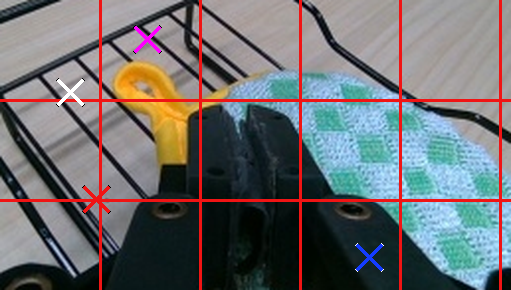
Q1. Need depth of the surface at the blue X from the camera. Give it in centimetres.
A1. 6.4 centimeters

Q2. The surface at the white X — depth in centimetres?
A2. 20.8 centimeters

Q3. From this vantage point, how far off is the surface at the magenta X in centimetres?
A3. 23.9 centimeters

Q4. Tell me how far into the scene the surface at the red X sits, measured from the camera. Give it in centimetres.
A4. 17.8 centimeters

